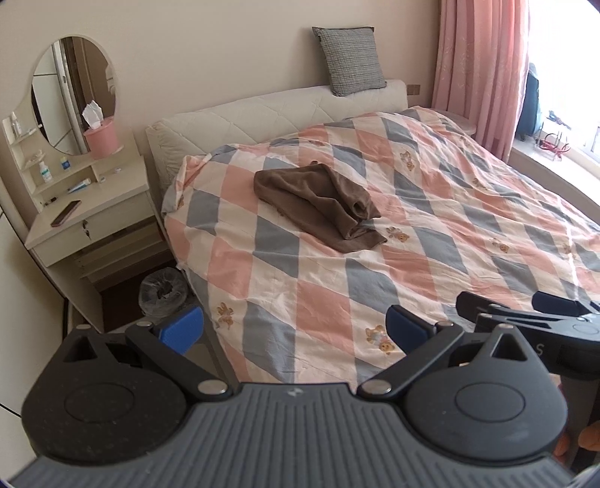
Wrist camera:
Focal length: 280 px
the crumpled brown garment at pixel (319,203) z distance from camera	0.769 meters
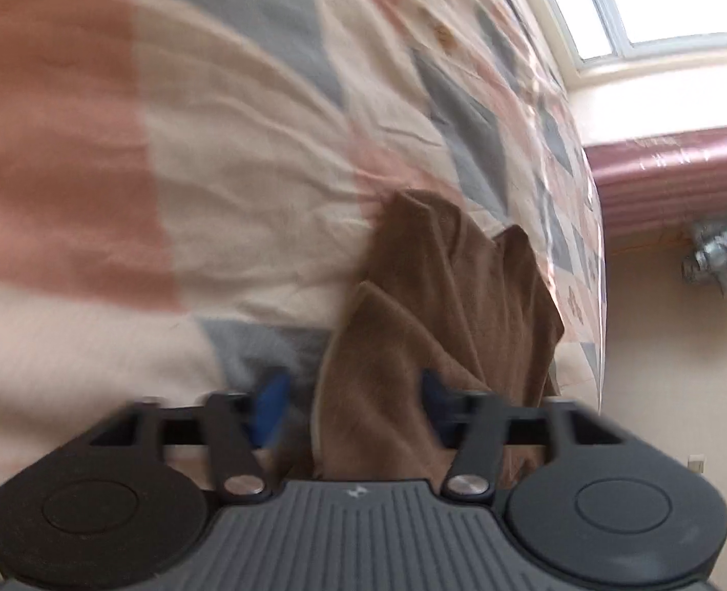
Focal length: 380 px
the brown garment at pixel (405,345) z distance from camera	0.176 meters
